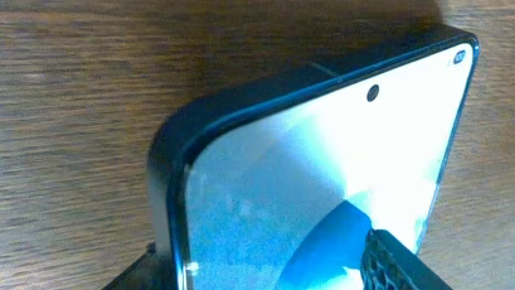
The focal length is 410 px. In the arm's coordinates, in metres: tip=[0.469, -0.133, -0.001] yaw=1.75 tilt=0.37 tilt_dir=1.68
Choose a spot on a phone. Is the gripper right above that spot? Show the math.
Phone: pixel (296, 162)
Spot straight below the gripper: (283, 248)
Error right in the image ≈ -0.001 m
Error up in the image ≈ 0.029 m
Image right, in the arm's axes = (cos(yaw), sin(yaw)) = (cos(1.75), sin(1.75)) = (-0.178, 0.984)
Image up, in the arm's axes = (-sin(yaw), cos(yaw)) = (-0.984, -0.178)
Move = error right × image right + error up × image up = -0.001 × (-0.178, 0.984) + 0.029 × (-0.984, -0.178) = (-0.028, -0.006) m
Target = tip + move = (0.469, -0.133) + (-0.028, -0.006) = (0.441, -0.139) m
Length of the move = √((-0.028)² + (-0.006)²) = 0.029 m
Lined up (within 0.02 m)? 0.029 ≥ 0.02, so no
